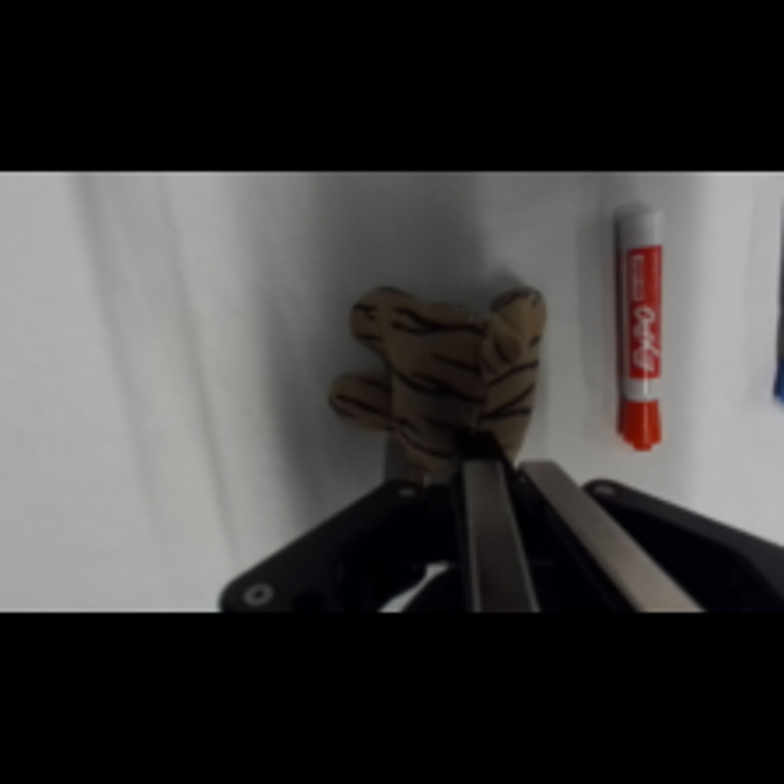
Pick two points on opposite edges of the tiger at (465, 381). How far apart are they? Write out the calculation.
Real size ≈ 9.5 cm
Edge pixels: (337, 381), (537, 381)
Size in pixels = 537 - 337 = 200 px
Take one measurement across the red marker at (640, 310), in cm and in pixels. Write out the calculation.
Real size ≈ 12.2 cm
Edge pixels: (640, 211), (640, 449)
Size in pixels = 449 - 211 = 238 px
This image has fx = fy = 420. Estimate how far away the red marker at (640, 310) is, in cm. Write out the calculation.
Distance = focal length × real size / size in pixels = 420 × 12.2 / 238 = 21.5 cm
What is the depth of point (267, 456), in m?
0.23
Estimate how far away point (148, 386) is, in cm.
21.9
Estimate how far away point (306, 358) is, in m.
0.22
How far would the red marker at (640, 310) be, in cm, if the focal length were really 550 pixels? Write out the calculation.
Distance = focal length × real size / size in pixels = 550 × 12.2 / 238 = 28.2 cm
